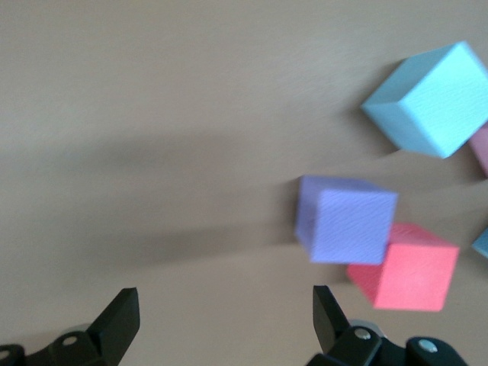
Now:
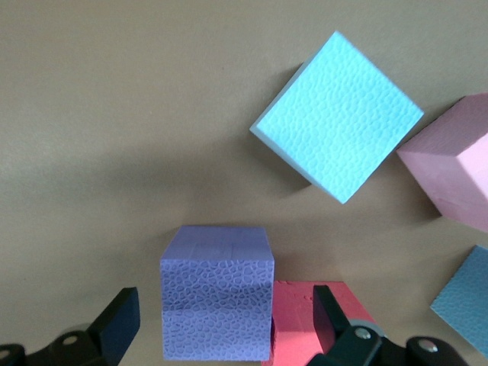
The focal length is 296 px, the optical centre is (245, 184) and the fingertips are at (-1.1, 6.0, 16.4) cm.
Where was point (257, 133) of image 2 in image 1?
[383, 107]
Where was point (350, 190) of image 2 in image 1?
[453, 148]
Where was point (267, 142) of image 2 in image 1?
[387, 114]
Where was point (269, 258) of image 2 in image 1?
[391, 193]
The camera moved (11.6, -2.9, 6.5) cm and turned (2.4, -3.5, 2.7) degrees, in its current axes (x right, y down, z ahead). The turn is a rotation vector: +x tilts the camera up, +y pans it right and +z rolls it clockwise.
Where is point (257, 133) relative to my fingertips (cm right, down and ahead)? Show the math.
Match in image 1: (383, 107)
Lens distortion: small
Corrected for the turn = (383, 107) rotated by (-2.4, 3.5, -2.7) degrees = (400, 111)
Disparity in x = 400 - 257 = 143 px
Pixels from centre = 400 - 245 = 155 px
Depth = (focal length × move right - pixels from centre × move ahead) / disparity = (296 × 11.6 - 155 × 6.5) / 143 = (3433.6 - 1007.5) / 143 = 2426.1 / 143 = 17.0 cm
Right of the camera = (x - centre x) × depth / focal length = (257 - 245) × 17.0 / 296 = 0.7 cm
Down from the camera = (y - centre y) × depth / focal length = (133 - 184) × 17.0 / 296 = -2.9 cm
From the fingertips = (right, down, depth) - fingertips = (0.7, -2.9, 17.0) - (-1.1, 6.0, 16.4) = (1.8, -8.9, 0.6) cm
Between the fingers? no
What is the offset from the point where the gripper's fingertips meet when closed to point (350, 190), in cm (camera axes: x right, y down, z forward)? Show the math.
Match in image 1: (453, 148)
Lens distortion: small
Corrected for the turn = (453, 148) rotated by (-2.4, 3.5, -2.7) degrees = (478, 149)
Disparity in x = 478 - 350 = 128 px
Pixels from centre = 478 - 245 = 233 px
Depth = (focal length × move right - pixels from centre × move ahead) / disparity = (296 × 11.6 - 233 × 6.5) / 128 = (3433.6 - 1514.5) / 128 = 1919.1 / 128 = 15.0 cm
Right of the camera = (x - centre x) × depth / focal length = (350 - 245) × 15.0 / 296 = 5.3 cm
Down from the camera = (y - centre y) × depth / focal length = (190 - 184) × 15.0 / 296 = 0.3 cm
From the fingertips = (right, down, depth) - fingertips = (5.3, 0.3, 15.0) - (-1.1, 6.0, 16.4) = (6.4, -5.7, -1.4) cm
Between the fingers? no
